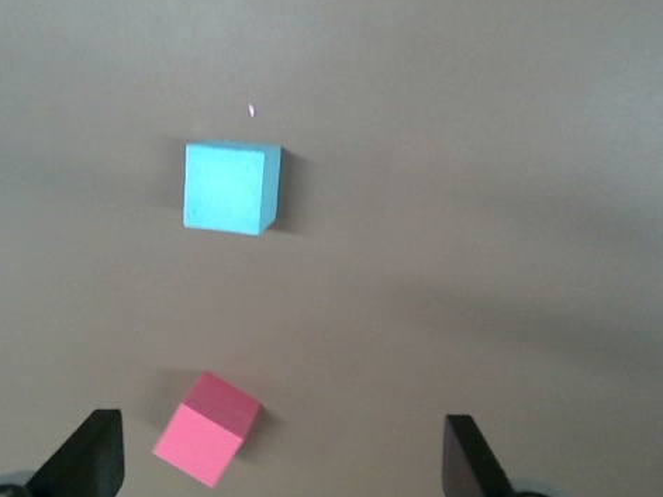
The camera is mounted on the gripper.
Estimate depth: the red cube at column 204, row 428.
=> 46 centimeters
Estimate how far the red cube at column 204, row 428 lies from the light-blue cube at column 231, row 187 in the physical scene.
=> 21 centimeters
Please tell me the depth of the light-blue cube at column 231, row 187 as seen from the camera.
=> 40 centimeters
Seen from the camera, which is farther off, the spot at pixel column 293, row 162 or the spot at pixel column 159, row 409?
=> The spot at pixel column 159, row 409
Are the camera and the spot at pixel column 639, row 134 separated by more than 30 centimeters?
=> Yes
Guess how far the spot at pixel column 387, row 248 is from the lens.
=> 46 centimeters
